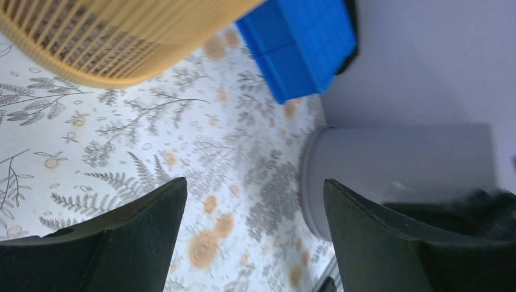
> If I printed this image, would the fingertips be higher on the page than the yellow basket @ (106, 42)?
no
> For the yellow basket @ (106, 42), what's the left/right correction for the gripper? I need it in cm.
left 10.7 cm
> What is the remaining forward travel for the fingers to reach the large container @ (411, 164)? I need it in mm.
about 159 mm
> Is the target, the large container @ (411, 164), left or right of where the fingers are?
right
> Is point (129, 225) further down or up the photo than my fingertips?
down
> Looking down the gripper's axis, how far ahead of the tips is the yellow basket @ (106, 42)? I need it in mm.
about 95 mm
